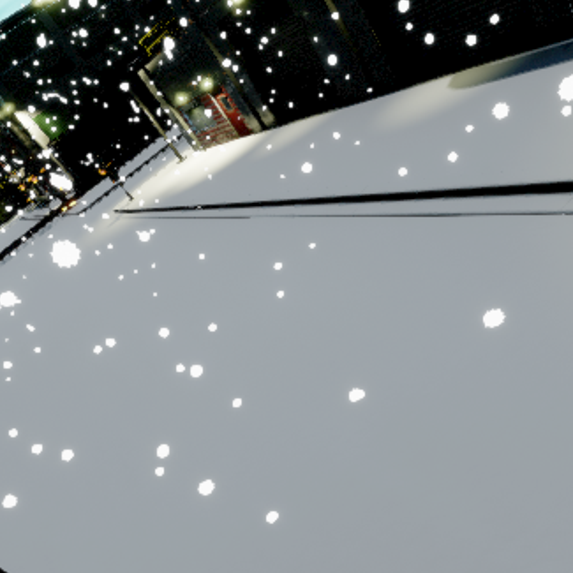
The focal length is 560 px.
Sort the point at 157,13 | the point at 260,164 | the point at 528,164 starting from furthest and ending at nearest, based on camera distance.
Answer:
the point at 157,13 > the point at 260,164 > the point at 528,164

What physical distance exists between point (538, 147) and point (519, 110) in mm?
2007

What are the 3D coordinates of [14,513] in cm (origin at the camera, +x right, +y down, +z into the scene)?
(-483, 410, 1006)

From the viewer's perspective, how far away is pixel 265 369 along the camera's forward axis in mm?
8958

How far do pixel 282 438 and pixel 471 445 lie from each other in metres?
2.69

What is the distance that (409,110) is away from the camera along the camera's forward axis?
14875 millimetres

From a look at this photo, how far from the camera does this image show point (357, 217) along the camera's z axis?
466 inches

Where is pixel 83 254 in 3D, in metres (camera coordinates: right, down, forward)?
(-9.99, -1.45, 28.88)

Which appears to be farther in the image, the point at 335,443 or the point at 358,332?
the point at 358,332

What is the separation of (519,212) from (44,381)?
1284 centimetres

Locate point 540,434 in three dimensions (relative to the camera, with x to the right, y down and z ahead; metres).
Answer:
(2.35, 1.37, 4.98)

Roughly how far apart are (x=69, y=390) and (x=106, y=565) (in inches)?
281

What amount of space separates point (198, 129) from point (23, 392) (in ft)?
63.4

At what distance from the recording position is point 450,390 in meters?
6.12

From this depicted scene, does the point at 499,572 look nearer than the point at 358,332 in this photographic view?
Yes

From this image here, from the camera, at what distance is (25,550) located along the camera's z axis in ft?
28.8

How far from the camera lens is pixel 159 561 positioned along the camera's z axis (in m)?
6.69

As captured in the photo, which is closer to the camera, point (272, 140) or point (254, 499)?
point (254, 499)

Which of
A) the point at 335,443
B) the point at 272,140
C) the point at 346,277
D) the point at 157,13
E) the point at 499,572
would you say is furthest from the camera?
the point at 157,13

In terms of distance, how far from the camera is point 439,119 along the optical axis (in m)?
12.9

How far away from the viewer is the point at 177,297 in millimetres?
14636

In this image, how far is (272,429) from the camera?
297 inches

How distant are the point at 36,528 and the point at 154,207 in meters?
18.4
